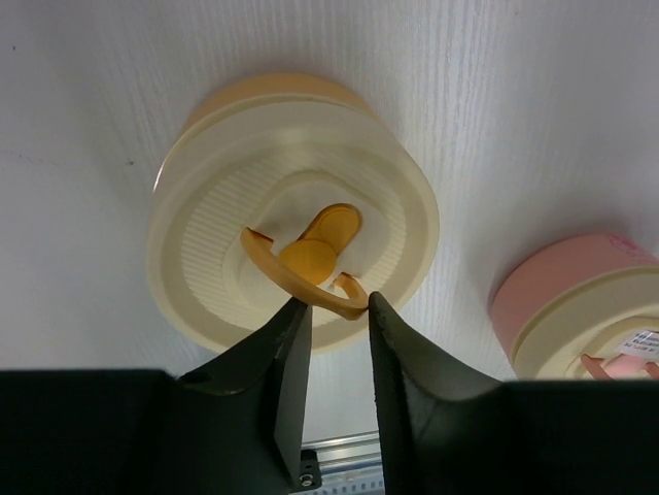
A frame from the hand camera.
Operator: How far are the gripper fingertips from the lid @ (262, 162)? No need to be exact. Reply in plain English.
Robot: 6 cm in a straight line.
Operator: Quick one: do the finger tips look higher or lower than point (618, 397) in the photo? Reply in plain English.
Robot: In the photo, the finger tips appear higher than point (618, 397).
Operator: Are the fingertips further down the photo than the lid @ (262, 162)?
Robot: Yes.
